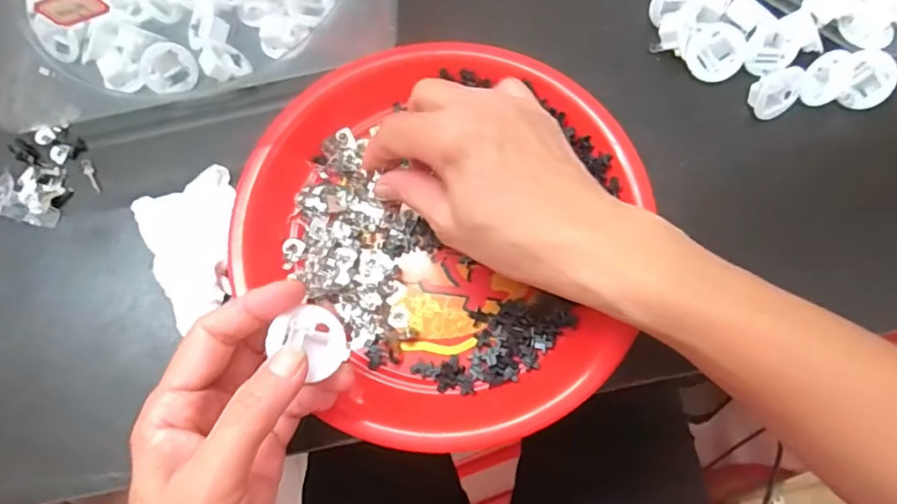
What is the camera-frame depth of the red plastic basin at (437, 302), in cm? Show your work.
Edges: (233, 211), (656, 211)
True span parallel to the image plane ≈ 24.1 cm
Apparent span = 656 − 233 = 423 px
Focal length ≈ 560 px
Depth = focal length × true span / apparent span = 560 × 24.1 / 423 = 31.9 cm
